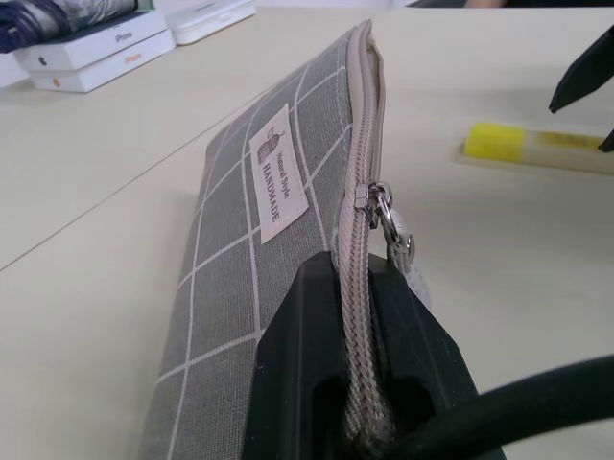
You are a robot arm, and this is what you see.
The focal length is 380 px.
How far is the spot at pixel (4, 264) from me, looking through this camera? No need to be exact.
Approximately 23 centimeters.
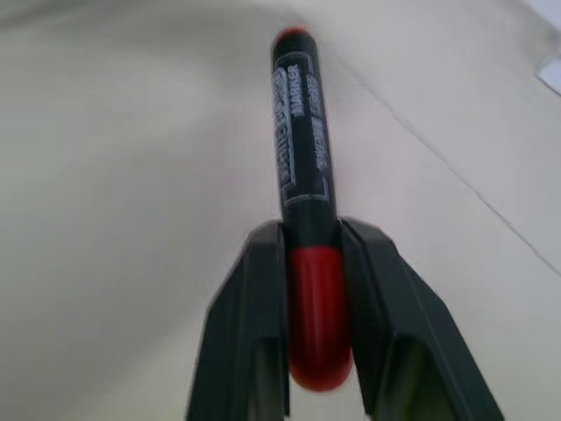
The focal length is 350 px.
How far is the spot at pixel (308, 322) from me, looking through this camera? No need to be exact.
Approximately 7 centimeters.
